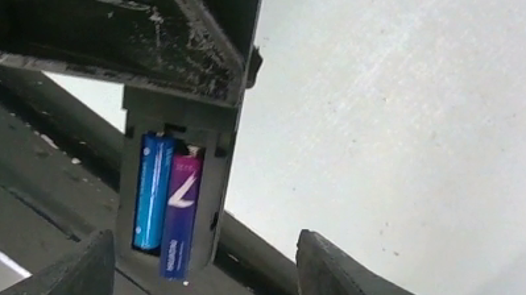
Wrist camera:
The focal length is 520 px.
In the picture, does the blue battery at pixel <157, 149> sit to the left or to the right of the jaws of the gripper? left
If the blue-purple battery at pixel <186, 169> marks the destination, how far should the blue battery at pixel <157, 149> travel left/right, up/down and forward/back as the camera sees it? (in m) right by 0.01 meters, then down by 0.01 meters, then forward by 0.00 meters
